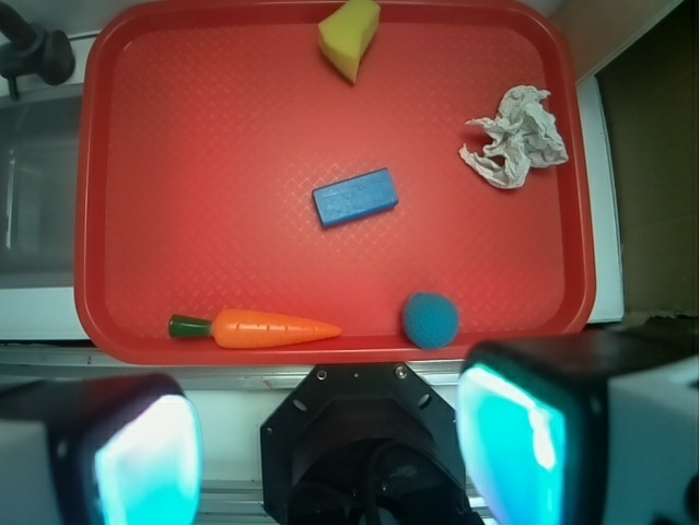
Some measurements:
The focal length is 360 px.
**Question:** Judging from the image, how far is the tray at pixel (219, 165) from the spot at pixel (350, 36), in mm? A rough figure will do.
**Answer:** 143 mm

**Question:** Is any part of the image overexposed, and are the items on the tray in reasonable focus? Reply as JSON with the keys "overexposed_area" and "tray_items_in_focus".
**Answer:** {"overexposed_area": "the bright pads on the gripper fingers", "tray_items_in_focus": true}

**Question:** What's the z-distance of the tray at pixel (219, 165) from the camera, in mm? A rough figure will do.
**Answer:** 285 mm

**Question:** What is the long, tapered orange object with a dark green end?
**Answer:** It looks like a toy carrot.

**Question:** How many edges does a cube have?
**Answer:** Twelve edges

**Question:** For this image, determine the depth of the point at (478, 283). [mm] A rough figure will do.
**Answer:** 286 mm

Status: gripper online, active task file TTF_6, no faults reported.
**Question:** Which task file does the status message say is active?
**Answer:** The active task file is TTF_6.

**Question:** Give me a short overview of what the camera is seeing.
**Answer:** A red tray holds a handful of small items, including a toy carrot, a blue block, a round blue ball, a yellow wedge and a crumpled piece of pale paper. Two dark gripper fingers with glowing cyan pads reach in from the bottom of the view. Part of what looks like a sink and a black tap can be seen on the left.

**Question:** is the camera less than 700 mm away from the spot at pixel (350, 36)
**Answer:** Yes

